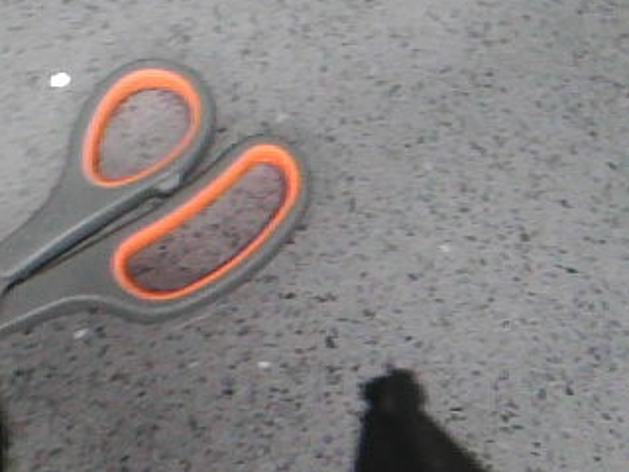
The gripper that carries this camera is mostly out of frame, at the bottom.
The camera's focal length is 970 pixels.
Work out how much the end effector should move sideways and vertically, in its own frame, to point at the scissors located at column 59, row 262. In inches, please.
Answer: It's 1.4 in left and 2.0 in down.
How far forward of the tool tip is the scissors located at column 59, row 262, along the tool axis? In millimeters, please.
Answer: 164 mm along the approach axis.
